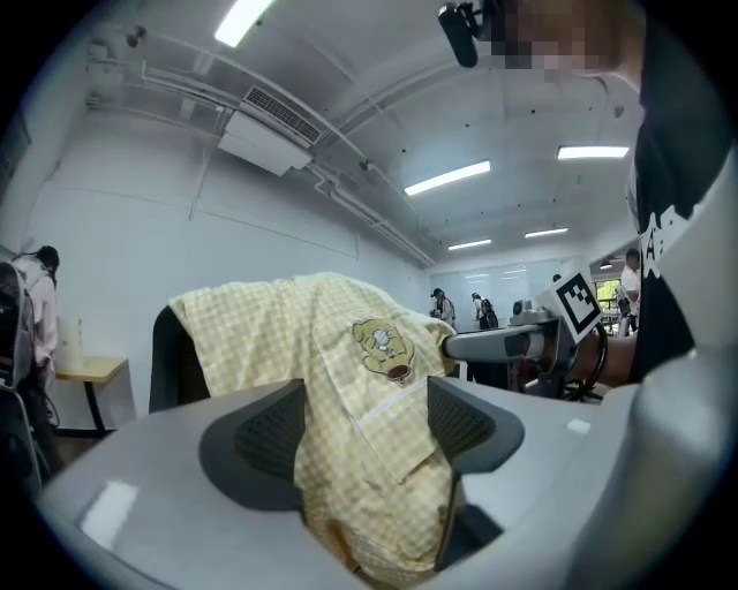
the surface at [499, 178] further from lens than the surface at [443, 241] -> no
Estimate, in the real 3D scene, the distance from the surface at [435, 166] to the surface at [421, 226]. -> ~2.25 m
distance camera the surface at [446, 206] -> ~3.88 m
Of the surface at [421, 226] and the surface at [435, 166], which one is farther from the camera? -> the surface at [421, 226]
